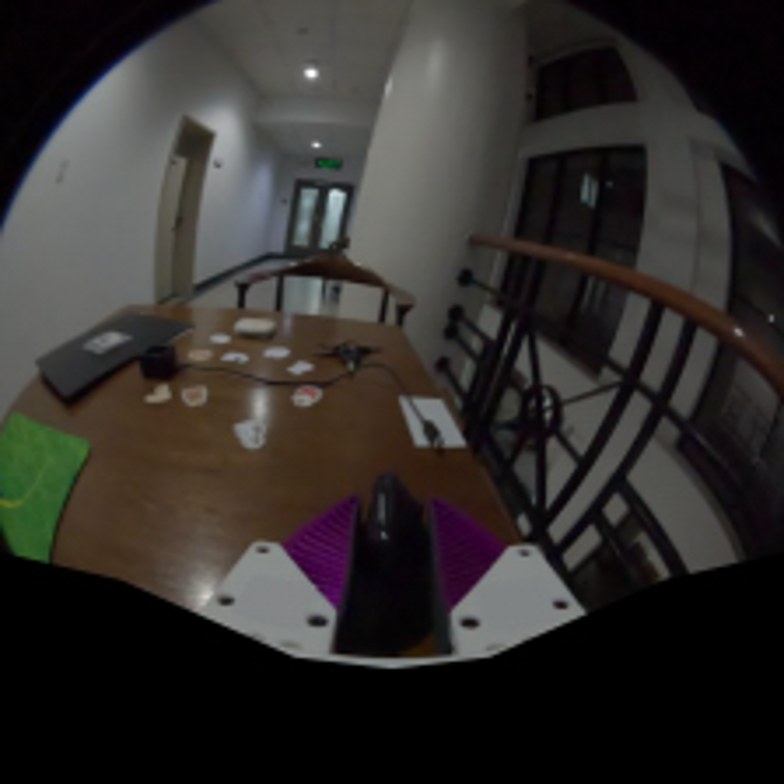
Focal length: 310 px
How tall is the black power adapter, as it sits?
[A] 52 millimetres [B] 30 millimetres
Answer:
[B]
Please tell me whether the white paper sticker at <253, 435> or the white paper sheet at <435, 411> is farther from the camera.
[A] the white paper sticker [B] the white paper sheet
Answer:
[B]
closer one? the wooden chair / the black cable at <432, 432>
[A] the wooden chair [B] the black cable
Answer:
[B]
